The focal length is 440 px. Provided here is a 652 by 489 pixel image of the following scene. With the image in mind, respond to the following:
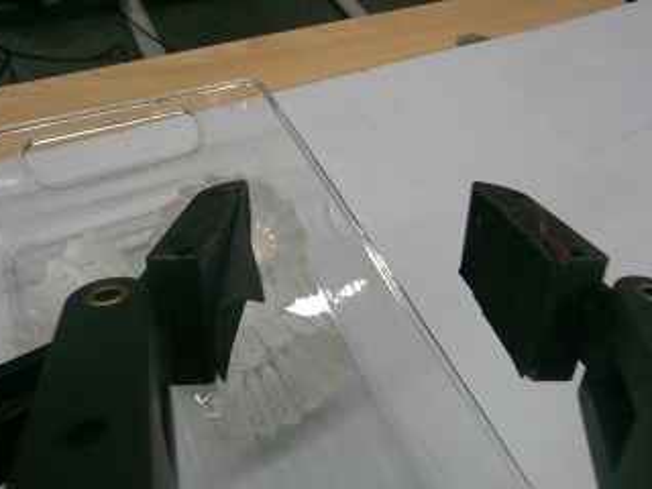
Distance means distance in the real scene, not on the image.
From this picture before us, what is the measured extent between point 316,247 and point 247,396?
0.097m

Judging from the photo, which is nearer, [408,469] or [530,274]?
[530,274]

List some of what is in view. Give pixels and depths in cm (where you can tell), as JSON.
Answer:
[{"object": "tray", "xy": [333, 214]}, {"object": "shuttlecock", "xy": [272, 357], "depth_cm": 22.0}]

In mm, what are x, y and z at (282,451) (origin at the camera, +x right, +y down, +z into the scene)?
(-20, 96, 206)

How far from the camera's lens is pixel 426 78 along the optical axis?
0.379 metres

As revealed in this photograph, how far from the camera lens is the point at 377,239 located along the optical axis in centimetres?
28.0

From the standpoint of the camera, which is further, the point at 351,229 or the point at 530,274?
the point at 351,229

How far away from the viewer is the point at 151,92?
1.167ft

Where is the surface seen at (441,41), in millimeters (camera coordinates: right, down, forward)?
(115, -203, 438)

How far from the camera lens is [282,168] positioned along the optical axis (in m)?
0.304

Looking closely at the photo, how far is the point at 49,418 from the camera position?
0.052 metres

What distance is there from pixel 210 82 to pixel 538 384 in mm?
328

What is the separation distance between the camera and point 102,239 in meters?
0.197

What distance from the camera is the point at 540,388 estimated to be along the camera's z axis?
0.777 ft

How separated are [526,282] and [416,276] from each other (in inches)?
7.18

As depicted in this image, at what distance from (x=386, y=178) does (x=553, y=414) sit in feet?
0.579

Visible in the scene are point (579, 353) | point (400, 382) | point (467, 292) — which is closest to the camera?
point (579, 353)

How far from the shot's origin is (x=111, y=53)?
4.820 feet
